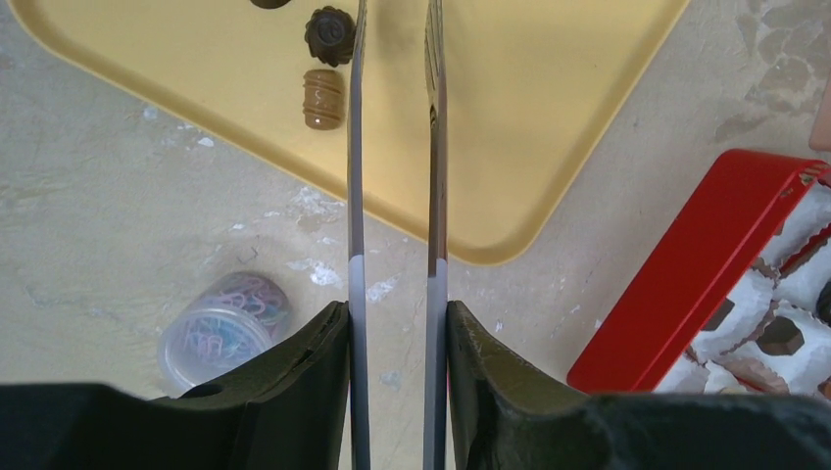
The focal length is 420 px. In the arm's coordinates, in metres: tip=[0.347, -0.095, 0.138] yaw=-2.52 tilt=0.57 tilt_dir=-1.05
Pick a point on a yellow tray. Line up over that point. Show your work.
Yellow tray: pixel (549, 58)
Spot straight below the gripper: (396, 230)
Error right in the picture ≈ 0.087 m
Error up in the picture ≈ 0.100 m
Picture right, in the arm's axes = (cos(yaw), sin(yaw)) = (cos(-2.52), sin(-2.52)) = (-0.813, -0.582)
Picture up, in the arm's axes = (-sin(yaw), cos(yaw)) = (0.582, -0.813)
Move = error right × picture right + error up × picture up = 0.087 × (-0.813, -0.582) + 0.100 × (0.582, -0.813) = (-0.013, -0.132) m
New position = tip + move = (0.347, -0.095) + (-0.013, -0.132) = (0.334, -0.227) m
Distance to move = √((-0.013)² + (-0.132)²) = 0.133 m
Lined up to begin with (within 0.02 m)? 0.133 ≥ 0.02, so no
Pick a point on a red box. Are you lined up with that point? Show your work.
Red box: pixel (752, 190)
Spot straight below the gripper: (396, 230)
Error right in the picture ≈ 0.196 m
Error up in the picture ≈ 0.030 m
Picture right, in the arm's axes = (cos(yaw), sin(yaw)) = (cos(-2.52), sin(-2.52)) = (-0.813, -0.582)
Picture up, in the arm's axes = (-sin(yaw), cos(yaw)) = (0.582, -0.813)
Move = error right × picture right + error up × picture up = 0.196 × (-0.813, -0.582) + 0.030 × (0.582, -0.813) = (-0.142, -0.138) m
New position = tip + move = (0.347, -0.095) + (-0.142, -0.138) = (0.205, -0.233) m
Distance to move = √((-0.142)² + (-0.138)²) = 0.198 m
Lined up (within 0.02 m)? 0.198 ≥ 0.02, so no
